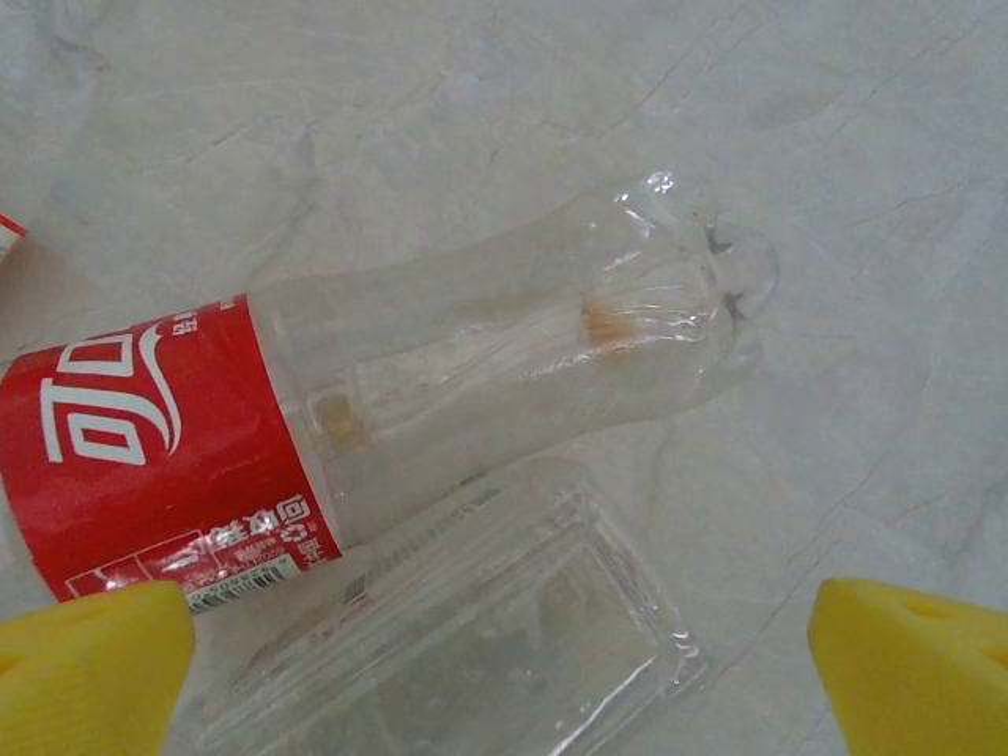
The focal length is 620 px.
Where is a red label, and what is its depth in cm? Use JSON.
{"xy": [151, 465], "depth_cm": 10.5}
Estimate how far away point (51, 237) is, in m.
0.166
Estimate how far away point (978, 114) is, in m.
0.244
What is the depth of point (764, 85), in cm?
22.5
